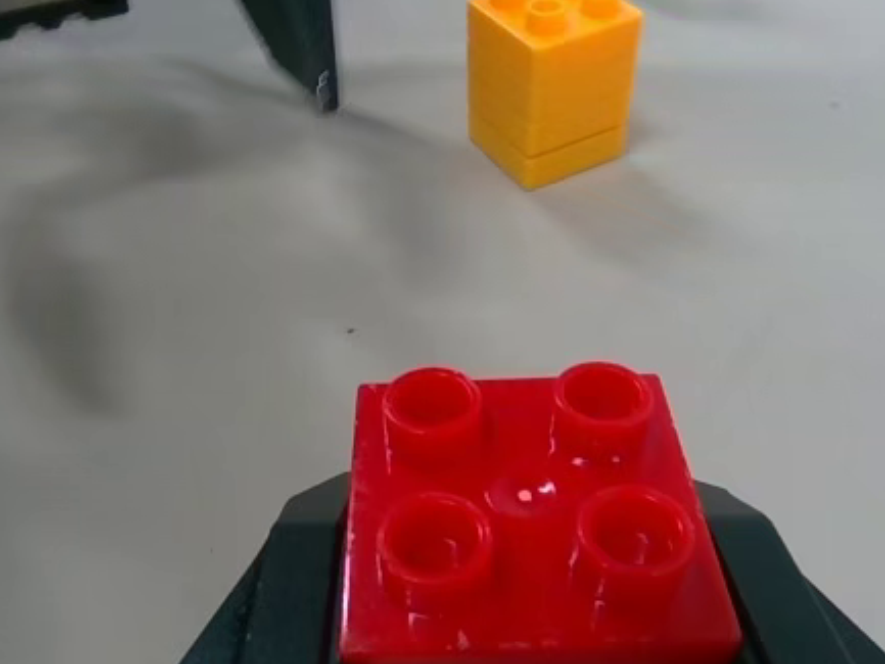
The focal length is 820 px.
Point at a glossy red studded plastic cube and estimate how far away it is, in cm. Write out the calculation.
Position in the image: (536, 597)
Edges: (347, 555), (719, 568)
Size in the image = sqrt((719 - 347)^2 + (568 - 555)^2) = 372 px
Physical size ≈ 3.1 cm
Distance = focal length * physical size / size in the image = 820 * 3.1 / 372 = 6.8 cm
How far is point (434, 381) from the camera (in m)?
0.076
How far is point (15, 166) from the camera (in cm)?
20.9
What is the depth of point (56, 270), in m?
0.182
